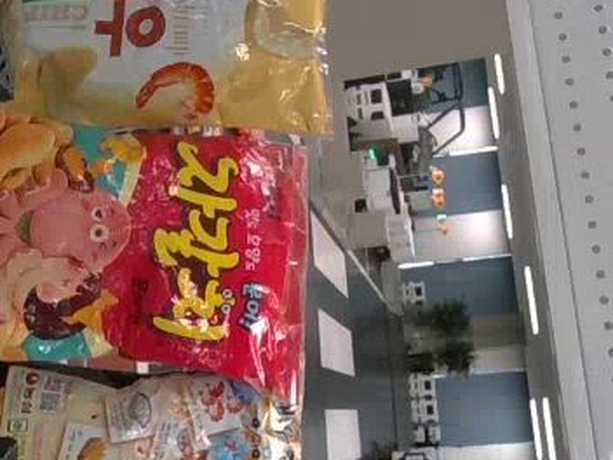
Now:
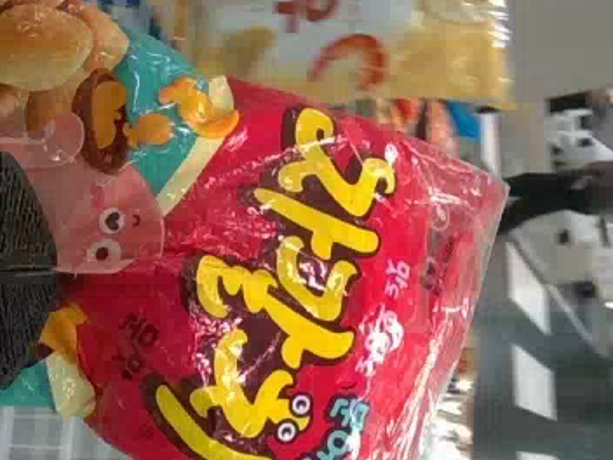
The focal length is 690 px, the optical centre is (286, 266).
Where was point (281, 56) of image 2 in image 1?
[105, 80]
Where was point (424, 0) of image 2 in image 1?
[250, 32]
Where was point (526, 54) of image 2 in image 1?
[327, 38]
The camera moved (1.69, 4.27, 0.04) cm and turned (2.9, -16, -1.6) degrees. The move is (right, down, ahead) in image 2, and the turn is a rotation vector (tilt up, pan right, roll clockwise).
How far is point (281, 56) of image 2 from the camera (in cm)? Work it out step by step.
Same point in image 1: (105, 80)
Lens distortion: small
Without the rotation = (105, 80) rotated by (-2.9, 16, 1.6) degrees = (307, 120)
Shift in y = 120 - 56 = 64 px
Pixels from centre = 120 - 266 = -146 px
Depth = (focal length * move down - pixels from centre * move ahead) / shift = (690 * 4.27 - (-146) * 0.04) / 64 = (2946.3 - (-5.84)) / 64 = 2952.14 / 64 = 46.1 cm
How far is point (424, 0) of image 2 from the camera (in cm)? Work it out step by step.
Same point in image 1: (250, 32)
Lens distortion: small
Without the rotation = (250, 32) rotated by (-2.9, 16, 1.6) degrees = (451, 67)
Shift in y = 67 - 0 = 67 px
Pixels from centre = 67 - 266 = -199 px
Depth = (focal length * move down - pixels from centre * move ahead) / shift = (690 * 4.27 - (-199) * 0.04) / 67 = (2946.3 - (-7.96)) / 67 = 2954.26 / 67 = 44.1 cm
